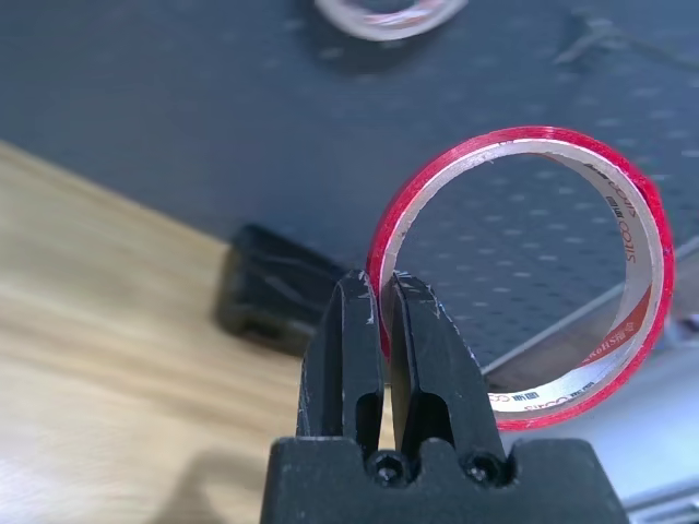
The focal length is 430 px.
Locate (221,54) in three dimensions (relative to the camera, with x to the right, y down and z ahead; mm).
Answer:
(-68, -114, 240)

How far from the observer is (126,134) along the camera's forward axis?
0.885ft

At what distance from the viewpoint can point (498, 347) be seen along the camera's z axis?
0.455 metres

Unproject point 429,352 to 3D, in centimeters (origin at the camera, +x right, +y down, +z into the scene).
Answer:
(1.8, 1.9, 9.2)

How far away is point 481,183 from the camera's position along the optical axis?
1.018ft

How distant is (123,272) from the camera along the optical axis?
269mm

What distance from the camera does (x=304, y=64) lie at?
0.808 feet

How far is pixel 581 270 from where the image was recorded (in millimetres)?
379

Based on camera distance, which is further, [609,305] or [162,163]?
[609,305]

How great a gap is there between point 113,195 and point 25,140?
58 millimetres

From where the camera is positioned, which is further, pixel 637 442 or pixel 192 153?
pixel 637 442

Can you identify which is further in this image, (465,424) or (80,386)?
(80,386)

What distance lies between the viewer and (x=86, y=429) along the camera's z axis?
0.205 metres

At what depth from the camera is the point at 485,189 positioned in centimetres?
31.4

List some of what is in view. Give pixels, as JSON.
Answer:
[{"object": "red tape ring", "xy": [522, 277]}]

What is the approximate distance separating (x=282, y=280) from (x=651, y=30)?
267mm

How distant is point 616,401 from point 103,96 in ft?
2.171

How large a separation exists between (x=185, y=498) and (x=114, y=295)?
0.396 feet
